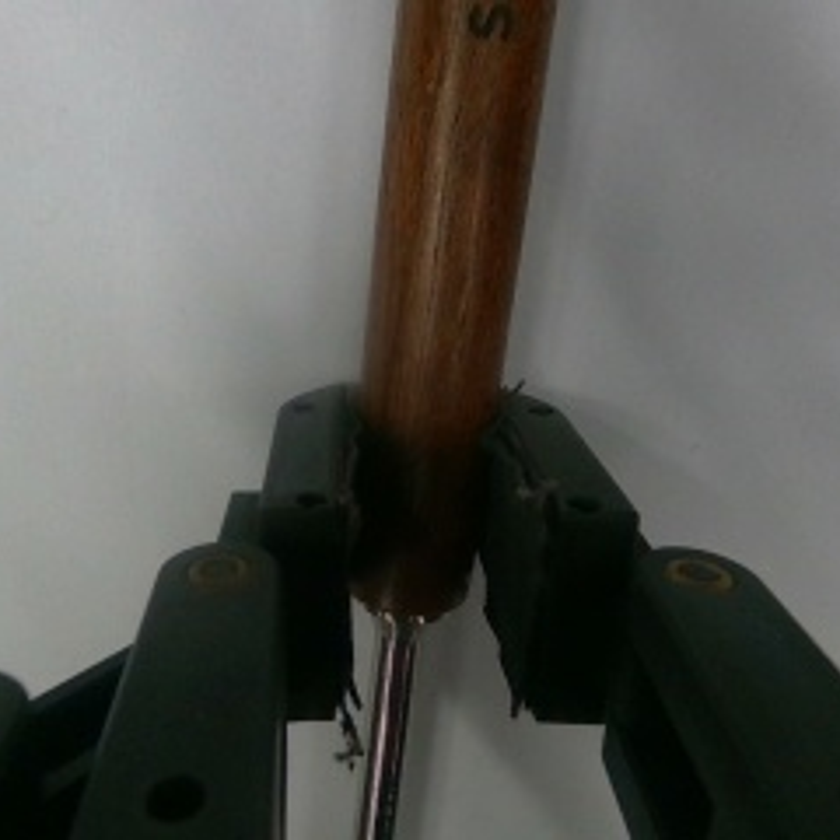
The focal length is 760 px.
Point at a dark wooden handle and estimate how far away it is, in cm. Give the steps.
Location: (453, 264)
Edge pixels: (371, 297), (510, 311)
Apparent size = √((510 − 371)² + (311 − 297)²) = 140 px
Real size ≈ 1.5 cm
Distance = focal length × real size ÷ apparent size = 760 × 1.5 ÷ 140 = 8.1 cm
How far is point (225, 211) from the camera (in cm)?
10.1
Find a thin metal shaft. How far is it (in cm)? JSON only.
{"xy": [386, 736], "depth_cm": 9.3}
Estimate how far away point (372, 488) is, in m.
0.089
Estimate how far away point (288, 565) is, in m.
0.074
